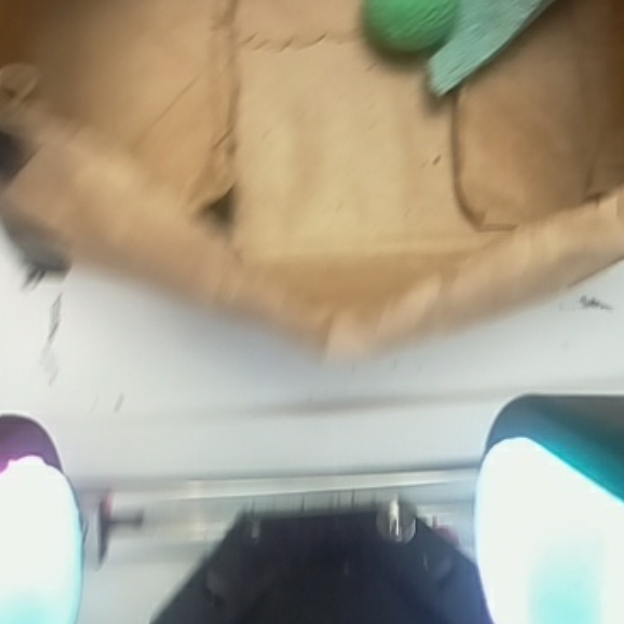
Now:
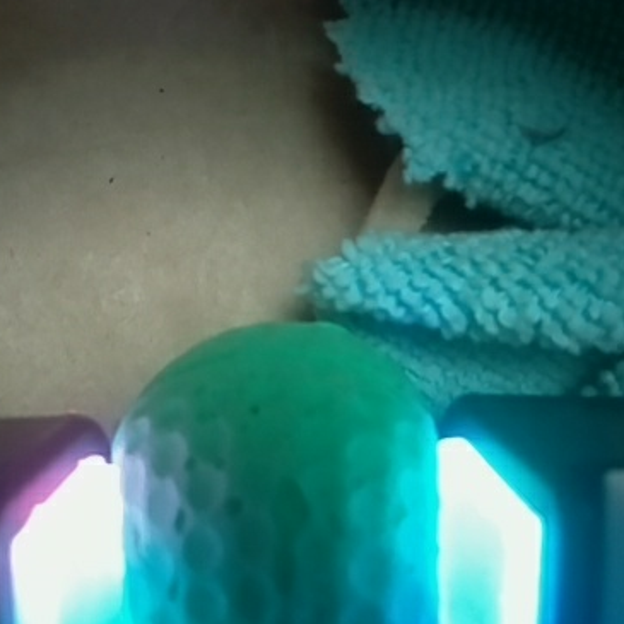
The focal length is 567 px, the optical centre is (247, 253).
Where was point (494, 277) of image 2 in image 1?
out of view
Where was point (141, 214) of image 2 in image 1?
out of view
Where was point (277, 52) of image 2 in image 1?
out of view
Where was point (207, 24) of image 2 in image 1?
out of view
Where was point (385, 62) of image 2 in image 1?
out of view
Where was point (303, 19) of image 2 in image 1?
out of view
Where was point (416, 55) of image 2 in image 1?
out of view
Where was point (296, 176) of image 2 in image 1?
out of view
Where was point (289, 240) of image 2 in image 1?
out of view
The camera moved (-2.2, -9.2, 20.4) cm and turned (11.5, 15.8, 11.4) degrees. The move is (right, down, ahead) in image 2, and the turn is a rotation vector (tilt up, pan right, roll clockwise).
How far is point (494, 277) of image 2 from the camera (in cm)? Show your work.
Same point in image 1: out of view, so can't triangulate
Depth by eye: about 6.3 cm
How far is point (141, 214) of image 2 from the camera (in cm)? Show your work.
Same point in image 1: out of view, so can't triangulate
Depth by eye: about 7.9 cm
